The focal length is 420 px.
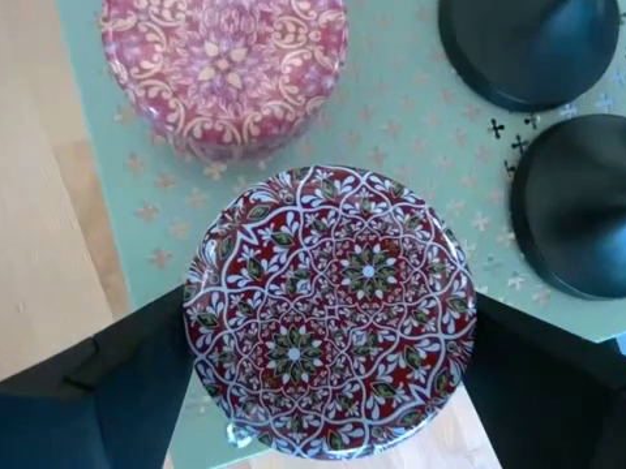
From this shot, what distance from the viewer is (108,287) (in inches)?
10.05

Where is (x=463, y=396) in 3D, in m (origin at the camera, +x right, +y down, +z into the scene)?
(0.104, 0.113, 0.301)

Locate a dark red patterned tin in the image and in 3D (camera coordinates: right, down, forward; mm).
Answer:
(331, 313), at (4, 16, 86)

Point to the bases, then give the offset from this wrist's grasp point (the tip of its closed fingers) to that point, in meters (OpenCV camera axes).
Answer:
(592, 207), offset (0.093, -0.027, 0.042)

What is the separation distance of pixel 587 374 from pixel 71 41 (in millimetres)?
160

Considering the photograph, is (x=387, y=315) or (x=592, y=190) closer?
(x=387, y=315)

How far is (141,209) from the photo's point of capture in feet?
0.443

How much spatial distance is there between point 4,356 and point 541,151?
0.299 m

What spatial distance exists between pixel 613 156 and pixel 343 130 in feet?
0.308

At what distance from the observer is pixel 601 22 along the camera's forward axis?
15.3 centimetres

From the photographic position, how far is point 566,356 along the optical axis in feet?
0.233

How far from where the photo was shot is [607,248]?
0.154 meters

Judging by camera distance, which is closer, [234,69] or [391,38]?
[234,69]

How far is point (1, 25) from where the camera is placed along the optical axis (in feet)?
0.816

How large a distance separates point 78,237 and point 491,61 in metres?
0.239

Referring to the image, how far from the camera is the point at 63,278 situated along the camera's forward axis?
25.0 cm

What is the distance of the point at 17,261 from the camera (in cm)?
24.5

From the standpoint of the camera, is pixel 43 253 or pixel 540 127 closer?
pixel 540 127

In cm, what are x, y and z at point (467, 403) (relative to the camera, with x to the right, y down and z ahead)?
(10.7, 11.7, 30.1)
